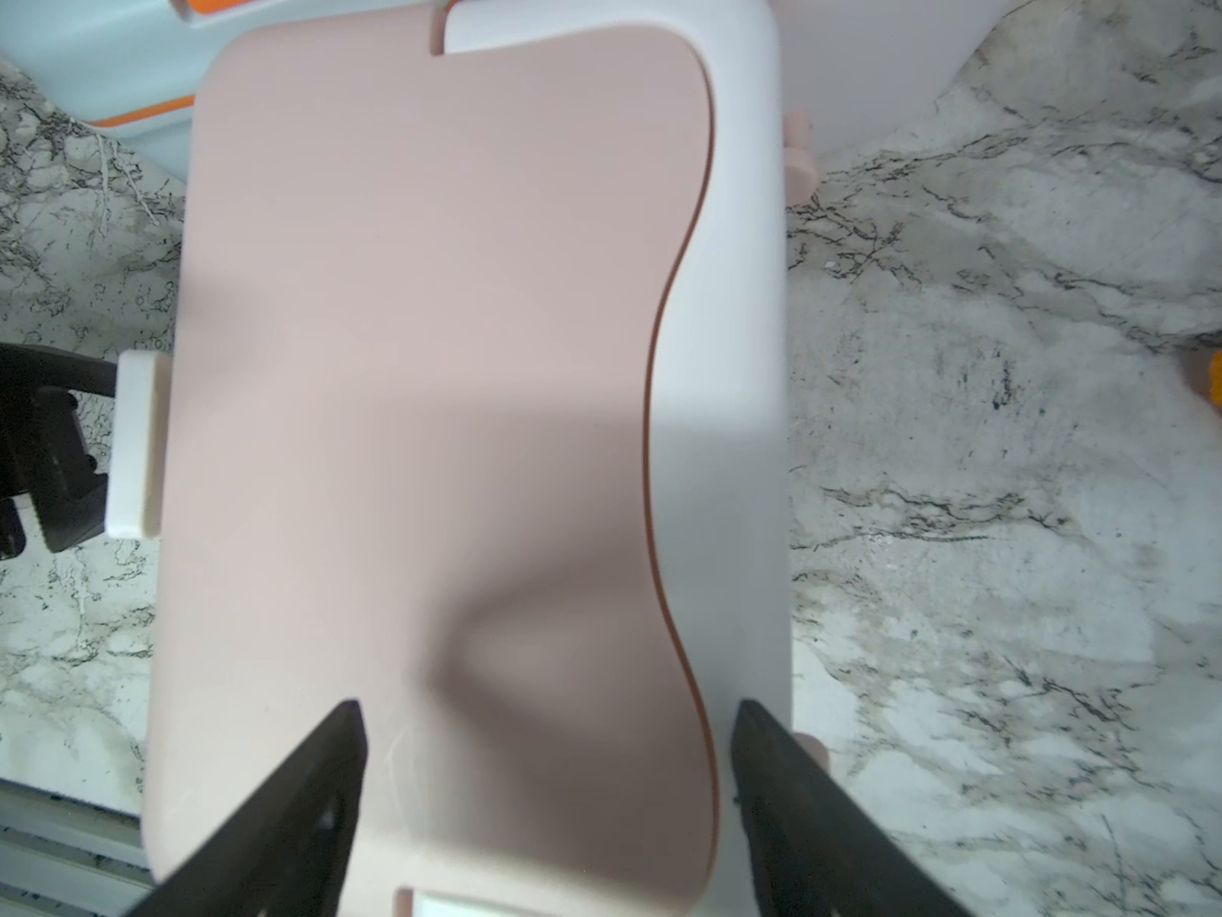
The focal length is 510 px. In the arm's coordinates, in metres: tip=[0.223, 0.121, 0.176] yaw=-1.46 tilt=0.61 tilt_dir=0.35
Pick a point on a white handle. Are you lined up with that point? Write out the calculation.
White handle: pixel (138, 447)
Spot straight below the gripper: (563, 713)
Offset right in the picture ≈ -0.116 m
Offset up in the picture ≈ 0.054 m
Picture right, in the arm's axes = (cos(yaw), sin(yaw)) = (cos(-1.46), sin(-1.46)) = (0.111, -0.994)
Picture up, in the arm's axes = (-sin(yaw), cos(yaw)) = (0.994, 0.111)
Move = offset right × picture right + offset up × picture up = -0.116 × (0.111, -0.994) + 0.054 × (0.994, 0.111) = (0.041, 0.121) m
Goal = tip + move = (0.223, 0.121) + (0.041, 0.121) = (0.264, 0.242) m
Length of the move = √(0.041² + 0.121²) = 0.128 m
Lined up (within 0.02 m)? 0.128 ≥ 0.02, so no
